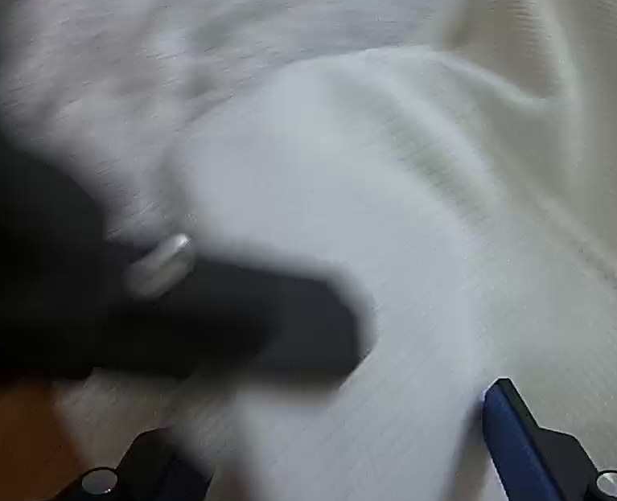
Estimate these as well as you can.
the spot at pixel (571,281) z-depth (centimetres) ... 11.9
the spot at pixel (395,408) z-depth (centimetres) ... 10.4
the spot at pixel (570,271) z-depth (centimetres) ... 12.0
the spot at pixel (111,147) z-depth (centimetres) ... 23.3
